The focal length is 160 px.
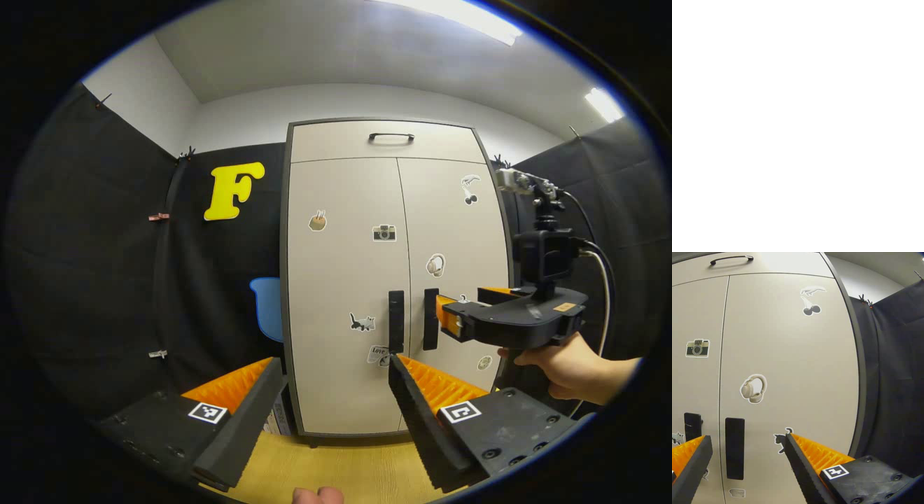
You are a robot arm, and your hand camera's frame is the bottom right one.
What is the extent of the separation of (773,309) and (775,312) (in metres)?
0.011

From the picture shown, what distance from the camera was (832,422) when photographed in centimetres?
32.2

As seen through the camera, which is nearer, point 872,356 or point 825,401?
point 825,401

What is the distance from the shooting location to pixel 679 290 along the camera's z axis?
25.7 centimetres

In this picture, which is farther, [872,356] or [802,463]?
[872,356]

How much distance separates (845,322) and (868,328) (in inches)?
31.72

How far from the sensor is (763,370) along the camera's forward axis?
293 millimetres

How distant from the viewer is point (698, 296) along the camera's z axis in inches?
10.88

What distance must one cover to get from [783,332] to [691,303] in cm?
25.6

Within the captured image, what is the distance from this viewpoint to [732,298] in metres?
0.289

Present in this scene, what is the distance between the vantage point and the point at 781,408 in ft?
0.965

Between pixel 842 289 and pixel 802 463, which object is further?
pixel 842 289

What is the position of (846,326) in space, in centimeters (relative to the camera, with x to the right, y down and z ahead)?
(12.8, -13.5, 34.8)

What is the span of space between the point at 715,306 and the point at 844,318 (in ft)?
1.059

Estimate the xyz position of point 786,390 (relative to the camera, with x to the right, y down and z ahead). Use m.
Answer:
(-0.023, 0.028, 0.298)

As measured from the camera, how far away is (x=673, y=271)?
23.9 centimetres

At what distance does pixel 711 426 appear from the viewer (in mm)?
279

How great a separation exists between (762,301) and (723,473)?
487 mm

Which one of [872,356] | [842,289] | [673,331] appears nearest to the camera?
[673,331]

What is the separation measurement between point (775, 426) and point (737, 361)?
0.170m

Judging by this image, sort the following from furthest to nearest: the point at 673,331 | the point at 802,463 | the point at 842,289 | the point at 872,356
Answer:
1. the point at 872,356
2. the point at 842,289
3. the point at 673,331
4. the point at 802,463

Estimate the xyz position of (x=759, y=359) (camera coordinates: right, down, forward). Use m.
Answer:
(-0.075, -0.042, 0.293)

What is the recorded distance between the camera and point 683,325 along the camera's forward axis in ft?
0.866
